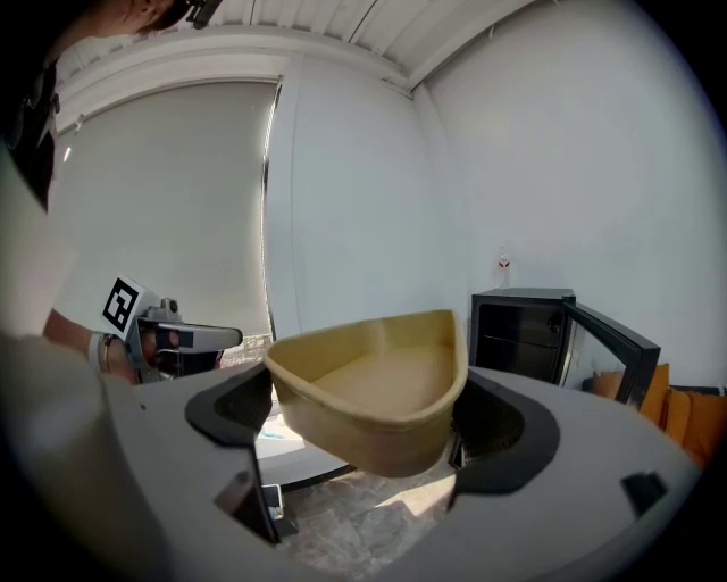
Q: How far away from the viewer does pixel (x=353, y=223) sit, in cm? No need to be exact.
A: about 78cm
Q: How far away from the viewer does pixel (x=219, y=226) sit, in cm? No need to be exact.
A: about 65cm
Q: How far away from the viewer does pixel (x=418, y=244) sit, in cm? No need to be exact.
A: about 97cm
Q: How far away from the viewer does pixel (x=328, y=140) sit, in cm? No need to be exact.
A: about 72cm
